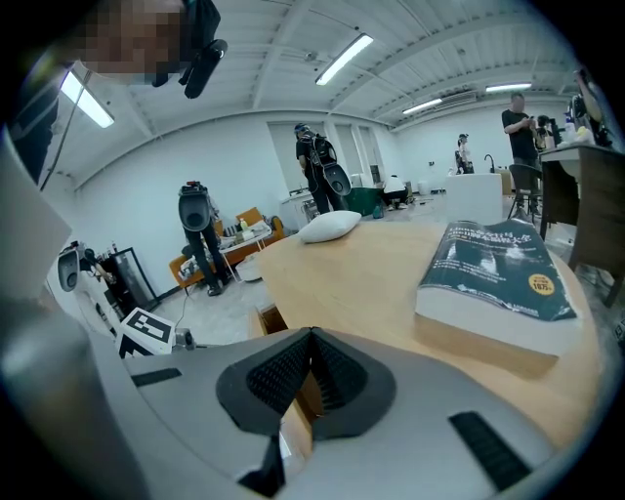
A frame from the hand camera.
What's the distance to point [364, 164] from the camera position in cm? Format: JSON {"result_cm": 373}
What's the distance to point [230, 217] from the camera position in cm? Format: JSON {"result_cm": 233}
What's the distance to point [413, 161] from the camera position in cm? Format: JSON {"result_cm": 395}
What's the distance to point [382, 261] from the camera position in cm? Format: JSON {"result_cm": 29}
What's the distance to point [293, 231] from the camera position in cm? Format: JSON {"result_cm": 284}
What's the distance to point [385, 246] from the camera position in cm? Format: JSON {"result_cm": 35}
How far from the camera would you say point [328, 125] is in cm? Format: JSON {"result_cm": 292}
